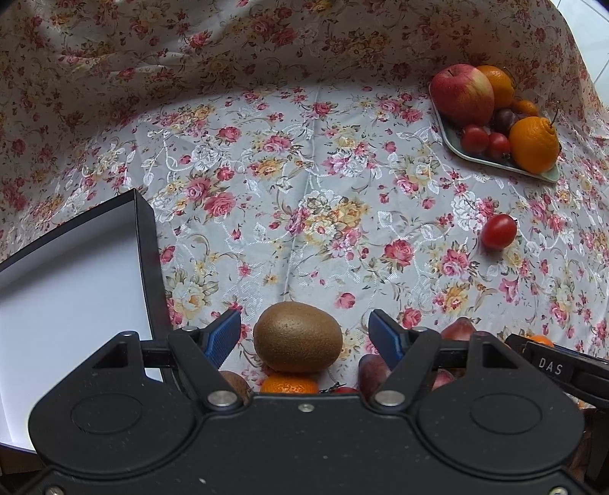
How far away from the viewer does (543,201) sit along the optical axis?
0.804 feet

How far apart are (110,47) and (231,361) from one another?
0.399 meters

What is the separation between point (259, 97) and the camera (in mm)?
302

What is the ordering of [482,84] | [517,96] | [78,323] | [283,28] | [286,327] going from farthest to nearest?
[517,96] → [283,28] → [482,84] → [78,323] → [286,327]

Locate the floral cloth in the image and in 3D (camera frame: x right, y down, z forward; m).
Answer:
[305, 198], at (-0.002, -0.043, 0.243)

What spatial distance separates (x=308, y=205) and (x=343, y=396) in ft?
0.638

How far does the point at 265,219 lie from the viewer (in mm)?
239

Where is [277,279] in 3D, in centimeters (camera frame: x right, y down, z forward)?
(-2.3, 2.4, 21.9)

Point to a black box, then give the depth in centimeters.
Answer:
[147,244], 20.2 centimeters

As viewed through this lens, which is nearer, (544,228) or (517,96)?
(544,228)

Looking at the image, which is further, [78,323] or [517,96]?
[517,96]

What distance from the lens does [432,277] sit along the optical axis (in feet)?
0.713

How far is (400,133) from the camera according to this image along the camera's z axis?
279 mm

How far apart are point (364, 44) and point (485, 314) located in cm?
32.4

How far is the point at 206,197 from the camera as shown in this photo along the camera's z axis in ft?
0.802

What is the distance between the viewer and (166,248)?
0.755 feet

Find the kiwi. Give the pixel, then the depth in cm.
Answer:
[298,336], 16.1 cm

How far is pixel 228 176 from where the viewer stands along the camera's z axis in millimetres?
257

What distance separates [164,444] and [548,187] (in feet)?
1.335

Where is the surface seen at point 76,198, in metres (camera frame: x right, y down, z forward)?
(-0.280, -0.060, 0.256)
